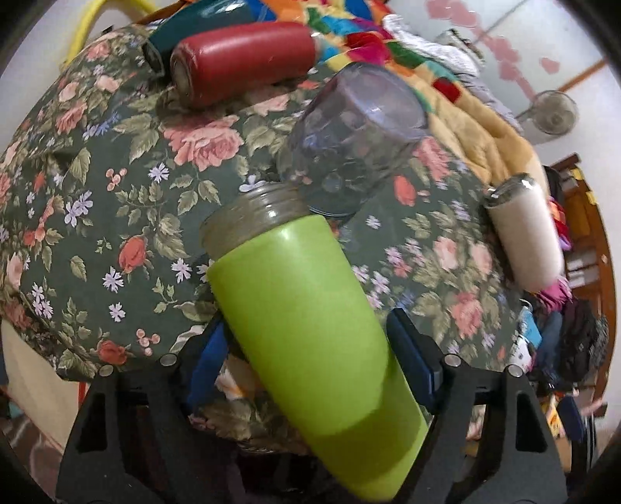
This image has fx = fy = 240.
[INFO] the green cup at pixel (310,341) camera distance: 79 mm.
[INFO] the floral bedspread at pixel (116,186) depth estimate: 115 mm.
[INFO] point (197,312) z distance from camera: 120 mm.
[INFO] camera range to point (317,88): 189 mm.
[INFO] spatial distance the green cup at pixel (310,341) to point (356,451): 58 mm.
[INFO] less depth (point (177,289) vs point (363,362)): Point (363,362).
